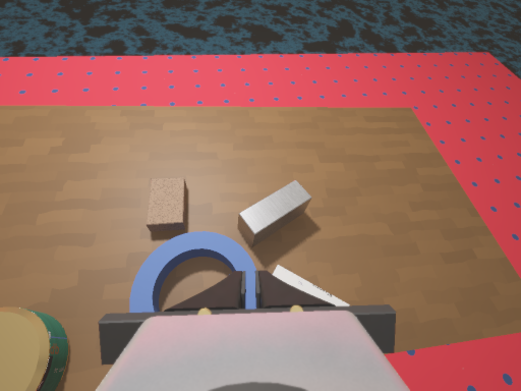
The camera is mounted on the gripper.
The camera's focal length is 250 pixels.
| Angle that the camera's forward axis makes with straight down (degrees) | 32 |
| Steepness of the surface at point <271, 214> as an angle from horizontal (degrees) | 1 |
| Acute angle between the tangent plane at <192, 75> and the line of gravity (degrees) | 90 |
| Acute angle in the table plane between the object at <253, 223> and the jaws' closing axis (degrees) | 35 |
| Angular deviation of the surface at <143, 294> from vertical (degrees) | 90 |
